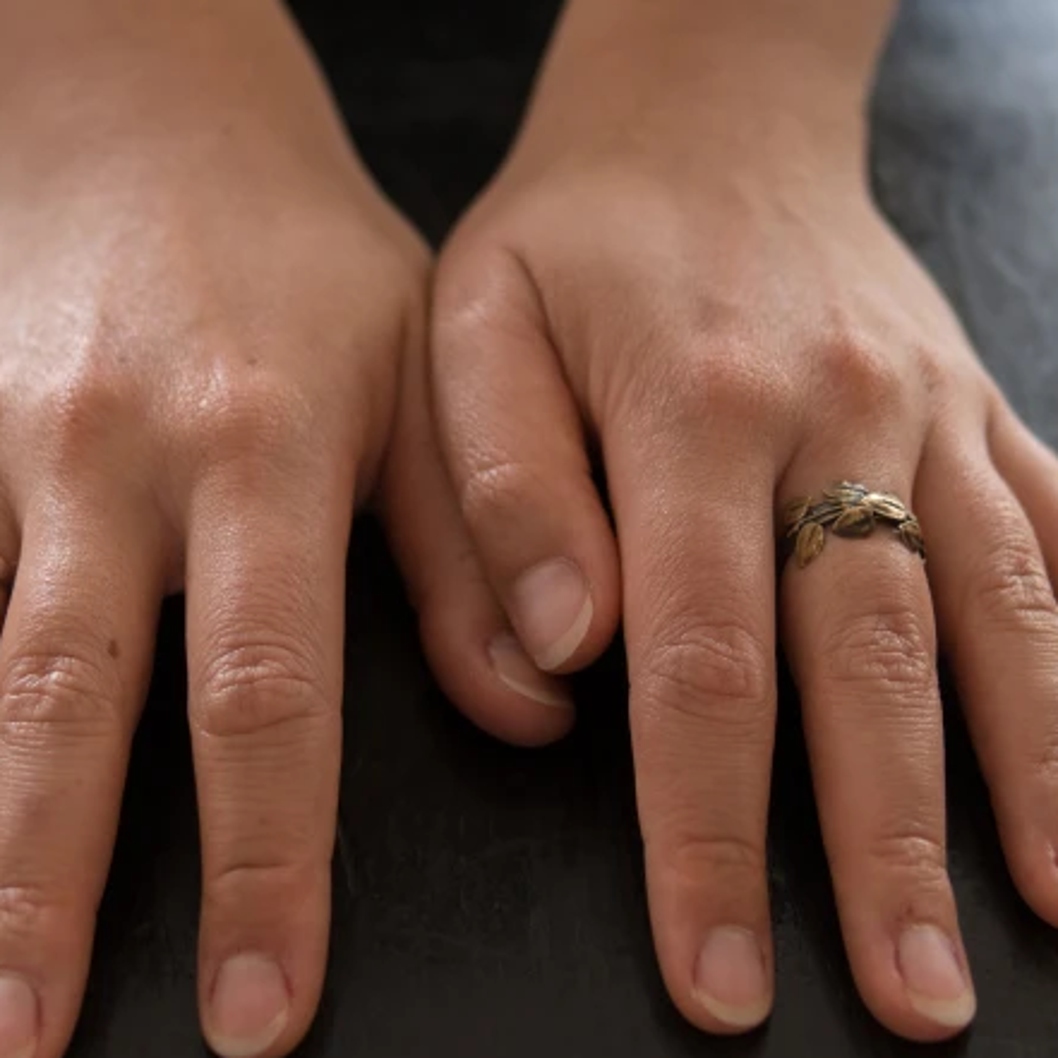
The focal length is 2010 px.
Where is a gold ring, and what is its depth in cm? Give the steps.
Position in the image: (845, 519)
Endpoints: (780, 524), (915, 517)
Size in pixels = sqrt((915 - 780)**2 + (524 - 517)**2) = 135 px
Real size ~ 2.1 cm
Depth = focal length * real size / size in pixels = 2010 * 2.1 / 135 = 31.3 cm
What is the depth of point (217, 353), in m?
0.33
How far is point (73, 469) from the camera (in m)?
0.32
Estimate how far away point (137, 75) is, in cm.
37.2
